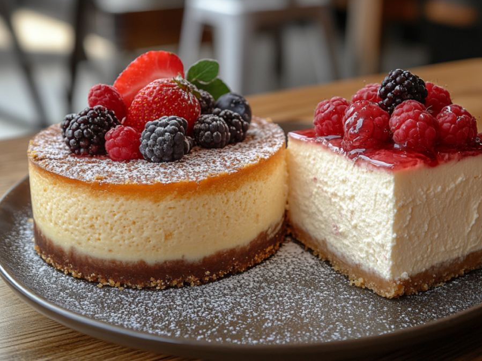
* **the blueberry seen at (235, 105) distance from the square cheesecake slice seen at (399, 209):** 0.092 m
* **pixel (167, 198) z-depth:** 0.300 m
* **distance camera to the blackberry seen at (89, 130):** 0.316 m
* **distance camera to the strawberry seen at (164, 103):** 0.322 m
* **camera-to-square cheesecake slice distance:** 0.291 m
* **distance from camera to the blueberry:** 0.346 m
